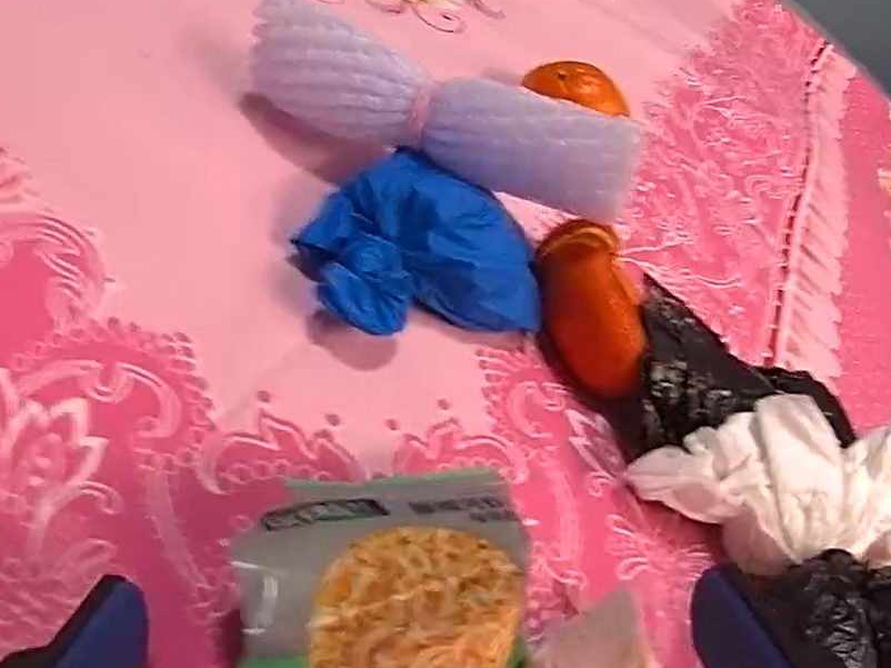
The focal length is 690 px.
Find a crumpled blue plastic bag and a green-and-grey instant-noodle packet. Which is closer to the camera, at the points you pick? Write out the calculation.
Crumpled blue plastic bag: at (419, 260), depth ≈ 21.0 cm
Green-and-grey instant-noodle packet: at (386, 621), depth ≈ 12.1 cm
Depths: 12.1 < 21.0
Closer to the camera: green-and-grey instant-noodle packet
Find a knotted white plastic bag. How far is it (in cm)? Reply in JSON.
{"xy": [808, 488], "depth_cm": 20.4}
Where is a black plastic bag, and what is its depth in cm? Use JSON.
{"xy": [708, 382], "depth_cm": 21.9}
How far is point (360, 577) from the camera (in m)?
0.123
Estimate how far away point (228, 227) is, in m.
0.214
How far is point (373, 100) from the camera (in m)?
0.224
